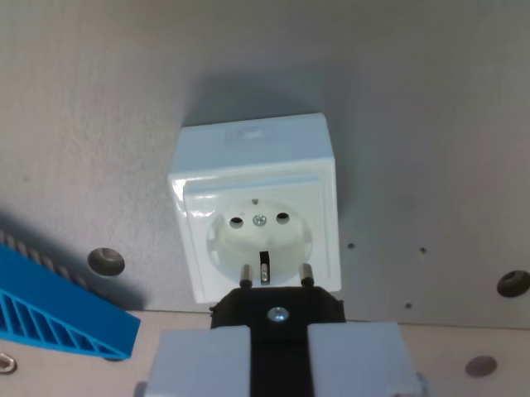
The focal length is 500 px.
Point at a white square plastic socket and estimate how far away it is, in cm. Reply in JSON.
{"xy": [252, 181], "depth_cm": 17.9}
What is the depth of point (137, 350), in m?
0.285
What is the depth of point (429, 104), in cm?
21.1
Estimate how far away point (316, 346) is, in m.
0.103
